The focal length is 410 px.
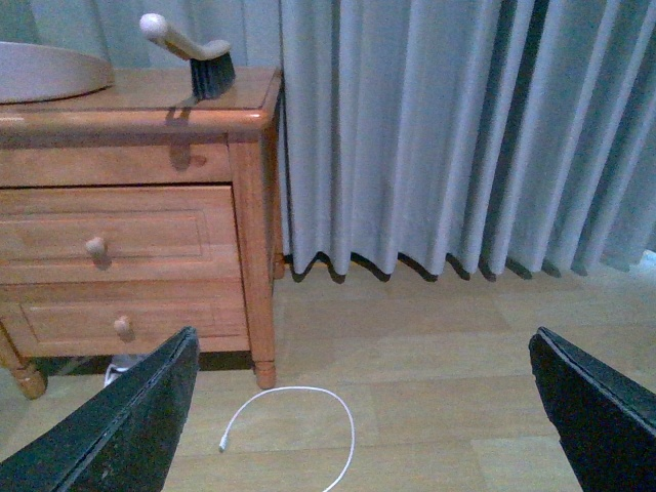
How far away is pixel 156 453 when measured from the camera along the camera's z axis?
82 millimetres

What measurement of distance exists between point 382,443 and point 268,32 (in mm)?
762

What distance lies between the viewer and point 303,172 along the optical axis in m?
0.852

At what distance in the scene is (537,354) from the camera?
0.323 ft

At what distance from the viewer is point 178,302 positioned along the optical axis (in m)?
0.611

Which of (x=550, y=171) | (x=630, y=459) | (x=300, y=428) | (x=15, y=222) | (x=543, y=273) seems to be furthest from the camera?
(x=543, y=273)

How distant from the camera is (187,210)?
1.765 feet

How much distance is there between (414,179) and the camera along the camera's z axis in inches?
35.28

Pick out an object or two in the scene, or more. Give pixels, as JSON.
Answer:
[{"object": "thin white cable", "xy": [353, 431]}]

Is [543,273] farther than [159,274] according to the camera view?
Yes

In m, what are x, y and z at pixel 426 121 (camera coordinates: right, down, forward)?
(0.206, -0.266, 0.841)

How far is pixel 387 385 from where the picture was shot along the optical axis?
796 mm

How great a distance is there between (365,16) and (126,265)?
0.584m

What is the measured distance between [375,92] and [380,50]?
76mm

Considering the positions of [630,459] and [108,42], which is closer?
[630,459]

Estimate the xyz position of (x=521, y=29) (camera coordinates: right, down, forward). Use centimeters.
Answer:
(35.4, -40.4, 73.8)

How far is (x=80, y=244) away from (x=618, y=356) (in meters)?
1.040

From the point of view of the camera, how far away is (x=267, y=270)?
598 millimetres
